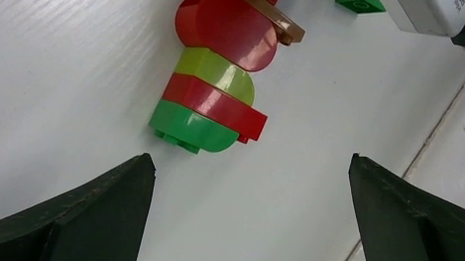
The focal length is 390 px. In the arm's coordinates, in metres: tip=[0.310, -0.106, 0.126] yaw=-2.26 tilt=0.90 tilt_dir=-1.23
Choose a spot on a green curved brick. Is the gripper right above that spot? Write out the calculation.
Green curved brick: at (174, 122)
Spot straight below the gripper: (162, 129)
Error right in the picture ≈ 0.006 m
Error up in the picture ≈ 0.005 m
Picture right, in the arm's axes = (cos(yaw), sin(yaw)) = (cos(-2.26), sin(-2.26)) = (-0.636, -0.772)
Picture up, in the arm's axes = (-sin(yaw), cos(yaw)) = (0.772, -0.636)
Move = error right · picture right + error up · picture up = 0.006 · (-0.636, -0.772) + 0.005 · (0.772, -0.636) = (0.000, -0.008) m
New position = tip + move = (0.310, -0.106) + (0.000, -0.008) = (0.310, -0.114) m
Length of the move = √(0.000² + (-0.008)²) = 0.008 m
Lined up (within 0.02 m)? 0.008 < 0.02, so yes
